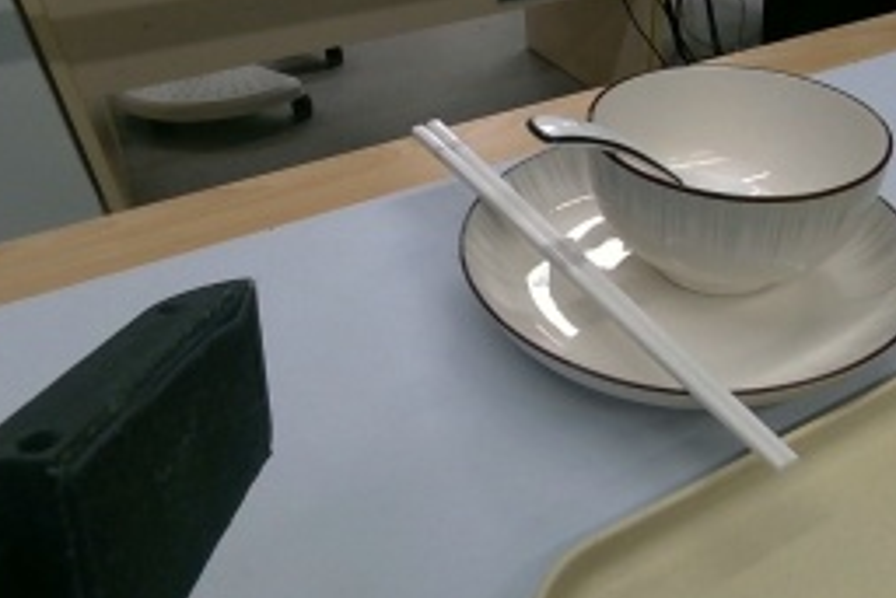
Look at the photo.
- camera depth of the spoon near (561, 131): 25.7 centimetres
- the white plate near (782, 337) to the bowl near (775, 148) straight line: 8.7 centimetres
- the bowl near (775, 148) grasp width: 9.8 centimetres
